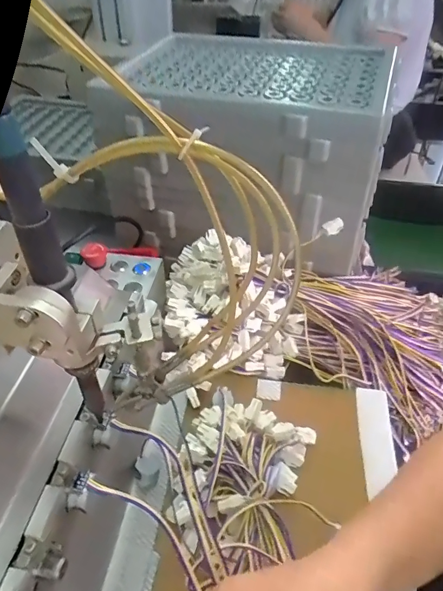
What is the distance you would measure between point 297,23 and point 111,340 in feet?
3.986

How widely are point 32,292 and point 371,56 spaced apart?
0.662m

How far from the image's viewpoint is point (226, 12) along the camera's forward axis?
1115 millimetres

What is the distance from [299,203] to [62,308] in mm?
465

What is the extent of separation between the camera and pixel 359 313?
1.879ft

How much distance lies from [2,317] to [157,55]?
668 mm

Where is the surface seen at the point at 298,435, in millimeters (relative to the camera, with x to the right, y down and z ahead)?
(81, 146, 454)

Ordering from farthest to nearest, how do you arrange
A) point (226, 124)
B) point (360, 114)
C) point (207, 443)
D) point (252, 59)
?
1. point (252, 59)
2. point (226, 124)
3. point (360, 114)
4. point (207, 443)

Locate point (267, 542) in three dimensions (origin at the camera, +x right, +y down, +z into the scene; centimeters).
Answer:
(3.9, 21.3, 37.5)

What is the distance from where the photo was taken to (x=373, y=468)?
0.464 m

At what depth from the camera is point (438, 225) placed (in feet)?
4.497

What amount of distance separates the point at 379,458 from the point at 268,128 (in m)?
0.406

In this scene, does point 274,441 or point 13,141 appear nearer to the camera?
point 274,441

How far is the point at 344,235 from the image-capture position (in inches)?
25.66

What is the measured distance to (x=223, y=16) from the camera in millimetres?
1107

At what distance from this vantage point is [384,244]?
1.385m

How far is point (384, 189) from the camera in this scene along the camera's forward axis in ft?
4.224

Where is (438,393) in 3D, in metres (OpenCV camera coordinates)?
(0.283, 0.128, 0.566)

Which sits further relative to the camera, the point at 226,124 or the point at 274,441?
the point at 226,124

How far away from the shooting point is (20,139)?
0.996m

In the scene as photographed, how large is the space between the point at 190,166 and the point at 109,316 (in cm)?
18.7

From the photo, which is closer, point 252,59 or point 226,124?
point 226,124

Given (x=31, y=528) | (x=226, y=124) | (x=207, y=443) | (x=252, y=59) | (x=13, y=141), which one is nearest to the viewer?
(x=31, y=528)
